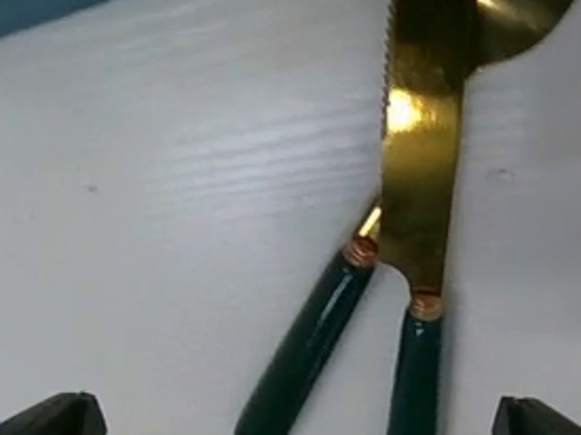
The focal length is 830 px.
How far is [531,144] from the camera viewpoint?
175 millimetres

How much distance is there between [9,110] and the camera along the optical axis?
0.668 feet

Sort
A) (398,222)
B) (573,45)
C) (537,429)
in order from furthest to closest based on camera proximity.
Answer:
1. (398,222)
2. (573,45)
3. (537,429)

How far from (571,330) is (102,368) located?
135mm

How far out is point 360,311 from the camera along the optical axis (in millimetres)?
210

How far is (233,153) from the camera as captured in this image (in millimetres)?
195

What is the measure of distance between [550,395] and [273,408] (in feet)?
0.247

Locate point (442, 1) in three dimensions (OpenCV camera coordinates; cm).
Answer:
(2.9, -4.1, 16.0)

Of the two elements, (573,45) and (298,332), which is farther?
(298,332)

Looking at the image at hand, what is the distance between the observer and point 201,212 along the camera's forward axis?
20.6 cm

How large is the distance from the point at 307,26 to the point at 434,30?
0.087ft

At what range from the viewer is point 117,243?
219 mm

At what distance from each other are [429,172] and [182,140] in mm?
58

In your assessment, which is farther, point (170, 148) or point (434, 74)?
point (170, 148)

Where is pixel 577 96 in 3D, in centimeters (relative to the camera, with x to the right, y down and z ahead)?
(5.8, -2.4, 16.7)

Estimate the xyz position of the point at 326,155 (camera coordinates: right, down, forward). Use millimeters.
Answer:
(8, -14, 189)

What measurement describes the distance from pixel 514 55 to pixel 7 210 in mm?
134

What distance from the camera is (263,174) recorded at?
0.196 meters

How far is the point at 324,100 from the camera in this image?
0.182 m

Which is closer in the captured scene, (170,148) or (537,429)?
(537,429)

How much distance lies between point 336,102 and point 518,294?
0.063 meters

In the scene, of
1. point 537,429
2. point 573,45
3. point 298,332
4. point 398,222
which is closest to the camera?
point 537,429

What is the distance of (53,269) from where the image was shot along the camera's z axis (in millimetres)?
229
